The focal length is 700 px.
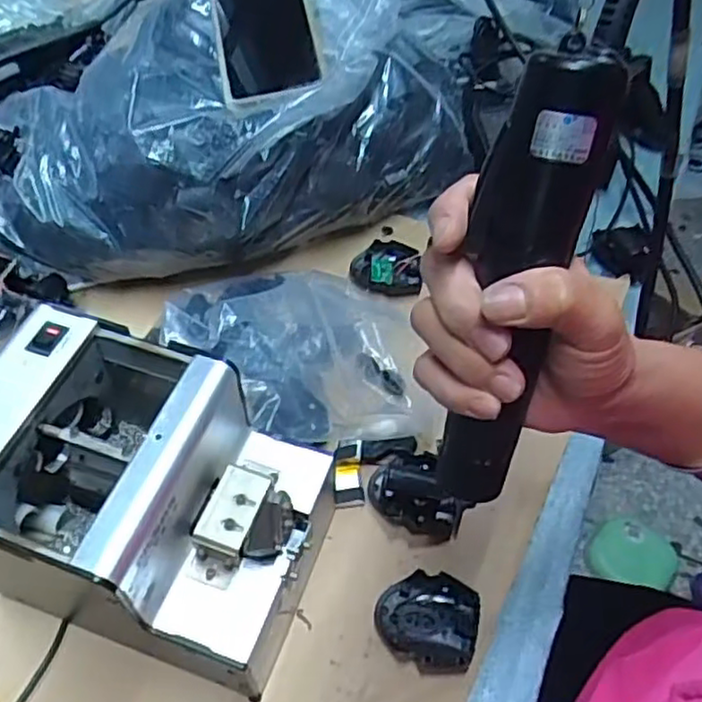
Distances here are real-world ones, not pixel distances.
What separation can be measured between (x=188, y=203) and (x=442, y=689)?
362 millimetres

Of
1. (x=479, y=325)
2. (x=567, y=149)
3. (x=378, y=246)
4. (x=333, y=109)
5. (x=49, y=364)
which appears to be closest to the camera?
(x=567, y=149)

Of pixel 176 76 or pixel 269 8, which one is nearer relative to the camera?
pixel 176 76

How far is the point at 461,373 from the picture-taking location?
0.293 metres

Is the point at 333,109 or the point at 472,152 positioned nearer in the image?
the point at 333,109

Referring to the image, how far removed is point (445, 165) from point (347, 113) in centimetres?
11.9

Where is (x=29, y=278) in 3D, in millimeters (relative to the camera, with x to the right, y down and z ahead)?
(-265, -60, 573)

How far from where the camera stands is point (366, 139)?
0.554 metres

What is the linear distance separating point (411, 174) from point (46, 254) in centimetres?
31.0

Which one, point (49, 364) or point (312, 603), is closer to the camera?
point (49, 364)

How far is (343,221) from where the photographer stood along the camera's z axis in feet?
1.927

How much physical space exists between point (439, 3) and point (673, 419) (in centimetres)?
50.9

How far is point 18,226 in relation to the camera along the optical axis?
0.561m

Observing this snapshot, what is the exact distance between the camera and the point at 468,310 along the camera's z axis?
10.96 inches

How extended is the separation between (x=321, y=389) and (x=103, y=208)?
21.8 centimetres

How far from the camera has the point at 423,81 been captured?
23.06 inches

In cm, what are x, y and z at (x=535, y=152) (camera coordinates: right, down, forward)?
(6.8, -7.3, 25.5)

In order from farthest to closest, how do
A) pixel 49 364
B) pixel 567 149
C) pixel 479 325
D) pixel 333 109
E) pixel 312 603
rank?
1. pixel 333 109
2. pixel 312 603
3. pixel 49 364
4. pixel 479 325
5. pixel 567 149

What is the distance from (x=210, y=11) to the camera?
1.950ft

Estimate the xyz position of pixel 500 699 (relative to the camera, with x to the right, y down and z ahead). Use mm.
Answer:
(86, 200, 399)

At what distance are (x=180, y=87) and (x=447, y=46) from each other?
10.64 inches

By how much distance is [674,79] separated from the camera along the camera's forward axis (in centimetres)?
30.6

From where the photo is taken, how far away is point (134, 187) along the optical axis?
1.687ft
